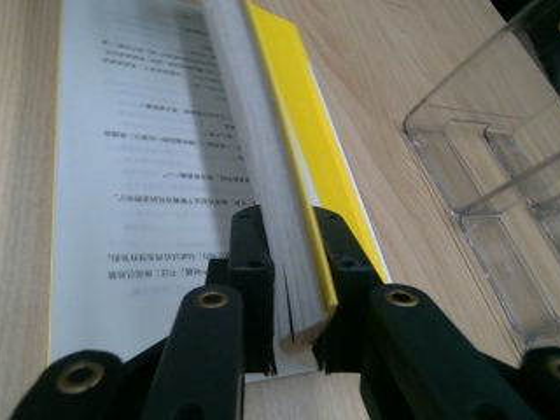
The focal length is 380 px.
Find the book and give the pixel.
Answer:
(259,139)

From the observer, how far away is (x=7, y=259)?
4.99 inches

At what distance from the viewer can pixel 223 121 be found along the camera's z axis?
0.662 feet

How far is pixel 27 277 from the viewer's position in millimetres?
127

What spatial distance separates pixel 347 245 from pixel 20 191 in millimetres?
128

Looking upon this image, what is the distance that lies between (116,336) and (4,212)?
69 mm

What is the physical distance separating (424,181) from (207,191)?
160 mm

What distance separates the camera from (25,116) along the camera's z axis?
156 millimetres

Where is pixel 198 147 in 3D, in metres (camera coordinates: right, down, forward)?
(-0.041, -0.031, 0.186)

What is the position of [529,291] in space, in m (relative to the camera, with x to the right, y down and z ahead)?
(0.160, 0.053, 0.256)

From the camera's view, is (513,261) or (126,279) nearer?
(126,279)

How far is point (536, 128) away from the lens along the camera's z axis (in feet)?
1.31

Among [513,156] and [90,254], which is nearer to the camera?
[90,254]

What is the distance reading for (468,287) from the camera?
0.758ft

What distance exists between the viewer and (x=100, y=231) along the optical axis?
13.6cm

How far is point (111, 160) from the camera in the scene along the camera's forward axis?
161 mm

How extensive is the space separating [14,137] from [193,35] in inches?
4.85
